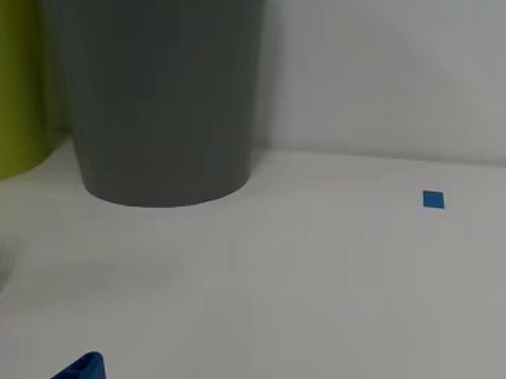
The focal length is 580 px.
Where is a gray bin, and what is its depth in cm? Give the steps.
Pixel: (155, 52)
Endpoints: (55, 56), (255, 67)
Size in pixels = √((255 − 55)² + (67 − 56)²) = 200 px
Physical size ≈ 16.8 cm
Distance from the camera = focal length × physical size ÷ size in pixels = 580 × 16.8 ÷ 200 = 48.7 cm
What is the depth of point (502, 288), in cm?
40.0
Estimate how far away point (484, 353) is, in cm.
33.5
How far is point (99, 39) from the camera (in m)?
0.45
